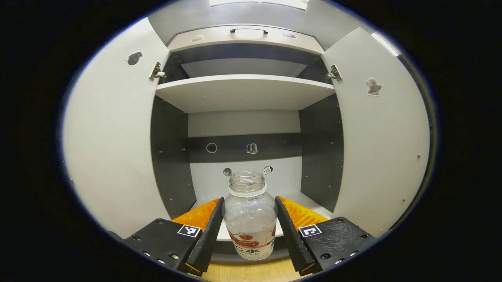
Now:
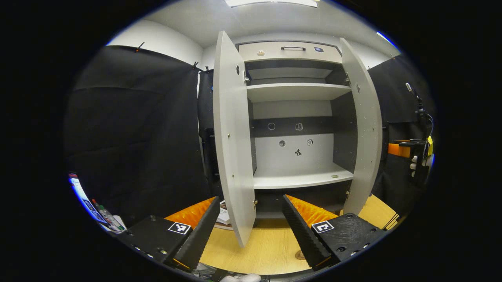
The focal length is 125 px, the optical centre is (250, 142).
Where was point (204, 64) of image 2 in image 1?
hidden
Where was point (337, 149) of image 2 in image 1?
[308, 178]
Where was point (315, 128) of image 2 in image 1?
[276, 150]
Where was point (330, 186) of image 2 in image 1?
hidden
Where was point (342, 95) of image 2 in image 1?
[318, 101]
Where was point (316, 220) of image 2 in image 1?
on the gripper
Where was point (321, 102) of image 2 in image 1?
[286, 113]
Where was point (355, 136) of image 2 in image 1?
[342, 165]
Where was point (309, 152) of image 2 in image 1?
[266, 183]
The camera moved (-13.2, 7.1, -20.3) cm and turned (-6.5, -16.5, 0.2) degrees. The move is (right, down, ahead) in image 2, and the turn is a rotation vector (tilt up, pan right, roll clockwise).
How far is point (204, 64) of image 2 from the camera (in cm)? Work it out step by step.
Same point in image 1: hidden, so can't triangulate
Depth by eye: about 144.5 cm
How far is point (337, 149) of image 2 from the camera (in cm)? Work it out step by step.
Same point in image 1: (308, 178)
Lens distortion: too large to triangulate
Depth by eye: about 58.8 cm
